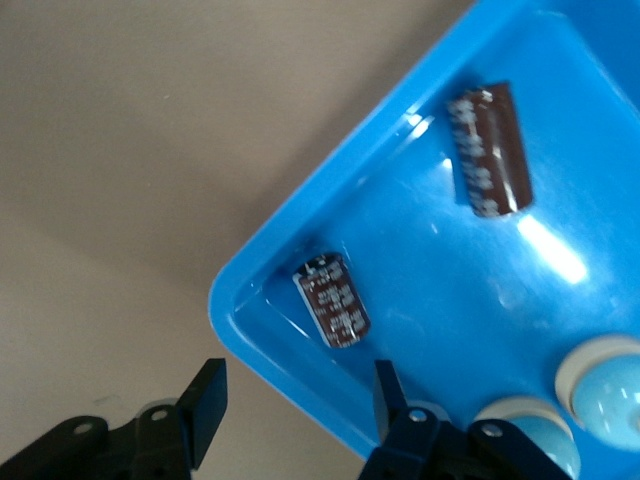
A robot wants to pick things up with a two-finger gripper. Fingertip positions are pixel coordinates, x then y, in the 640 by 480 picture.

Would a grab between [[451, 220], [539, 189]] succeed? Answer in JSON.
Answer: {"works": true}

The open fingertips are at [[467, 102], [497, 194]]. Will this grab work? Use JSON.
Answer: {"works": false, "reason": "too_narrow"}

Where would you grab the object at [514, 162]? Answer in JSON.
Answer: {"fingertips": [[435, 166], [532, 133]]}

